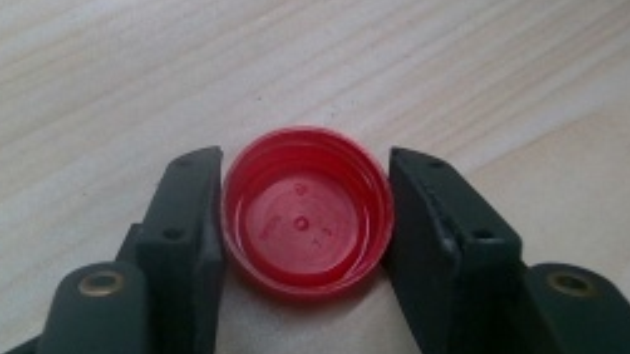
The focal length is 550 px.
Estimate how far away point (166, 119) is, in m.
0.124
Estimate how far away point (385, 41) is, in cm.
13.5
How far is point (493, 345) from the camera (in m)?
0.074
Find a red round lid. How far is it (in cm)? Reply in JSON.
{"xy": [307, 204], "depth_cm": 9.6}
